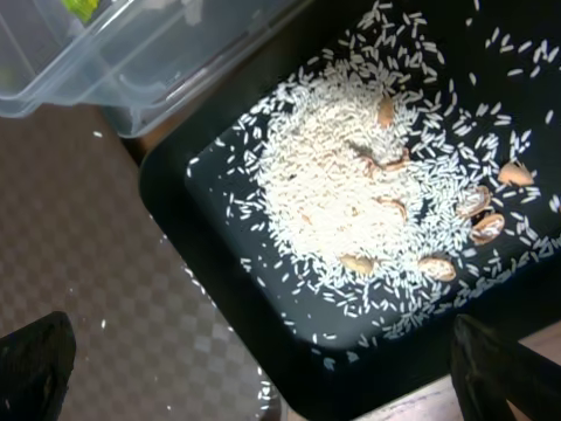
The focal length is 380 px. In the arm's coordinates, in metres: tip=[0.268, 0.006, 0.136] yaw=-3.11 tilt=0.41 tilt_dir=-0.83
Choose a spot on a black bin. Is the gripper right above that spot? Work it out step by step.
Black bin: pixel (540, 107)
Spot straight below the gripper: (320, 238)
Error right in the picture ≈ 0.109 m
Error up in the picture ≈ 0.075 m
Picture right, in the arm's axes = (cos(yaw), sin(yaw)) = (cos(-3.11), sin(-3.11)) = (-1.000, -0.032)
Picture up, in the arm's axes = (-sin(yaw), cos(yaw)) = (0.032, -1.000)
Move = error right * picture right + error up * picture up = 0.109 * (-1.000, -0.032) + 0.075 * (0.032, -1.000) = (-0.107, -0.078) m
Goal = tip + move = (0.268, 0.006) + (-0.107, -0.078) = (0.161, -0.072) m
Length of the move = sqrt((-0.107)^2 + (-0.078)^2) = 0.132 m
Lined up (within 0.02 m)? 0.132 >= 0.02, so no
